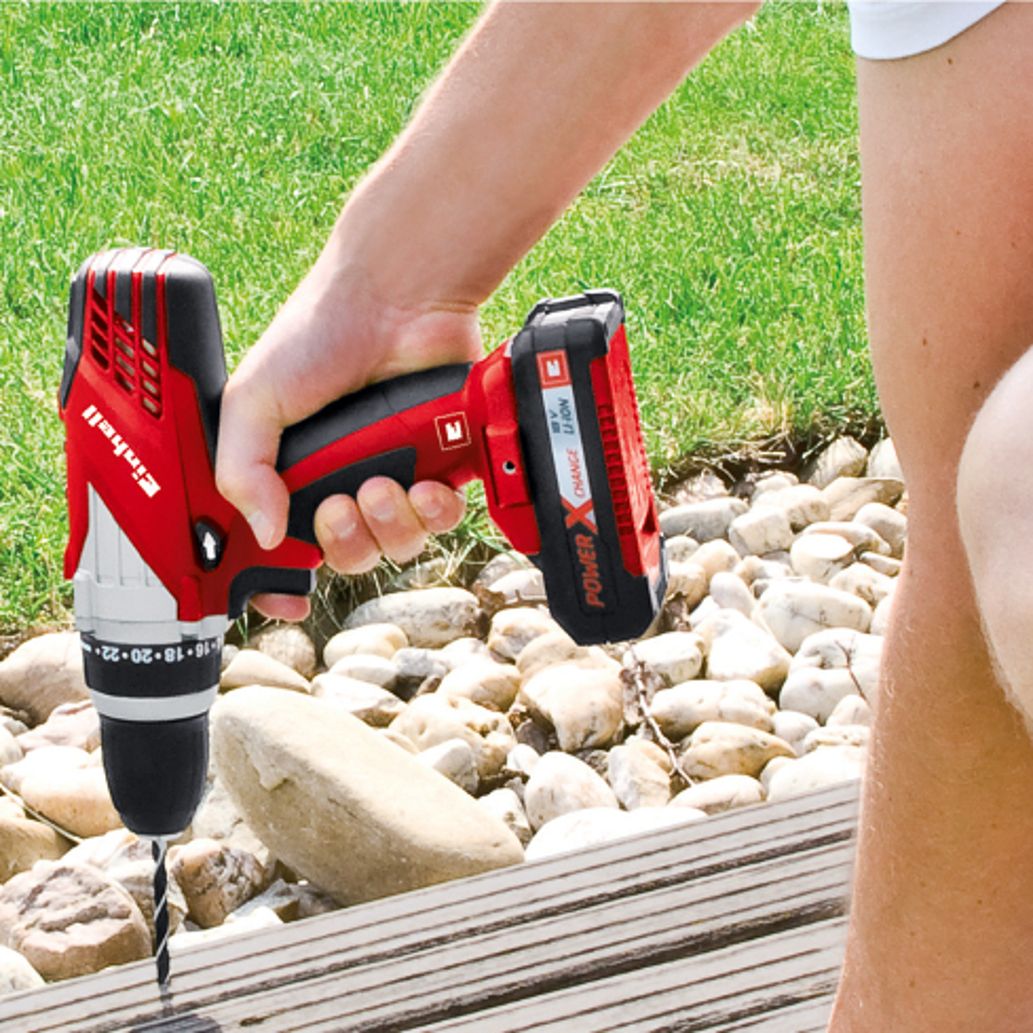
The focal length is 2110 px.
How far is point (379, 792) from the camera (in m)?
2.623
